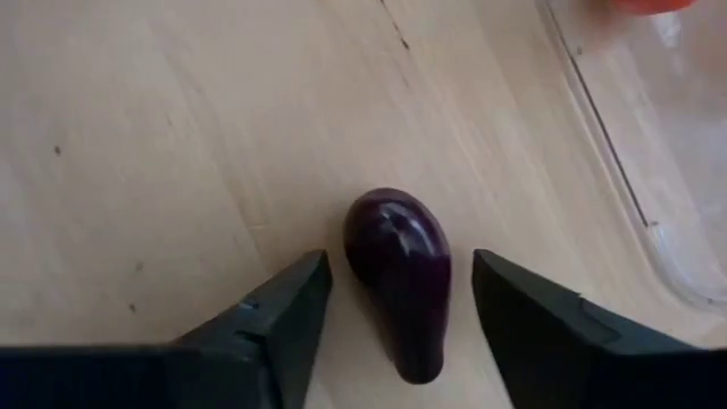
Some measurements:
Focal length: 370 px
**Question:** open gripper how much for the small purple eggplant @ (400, 267)? (Unit: inches)
**Answer:** Approximately 0.9 inches.

**Question:** Quick question, how long is the small purple eggplant @ (400, 267)? (Unit: inches)
**Answer:** About 1.9 inches.

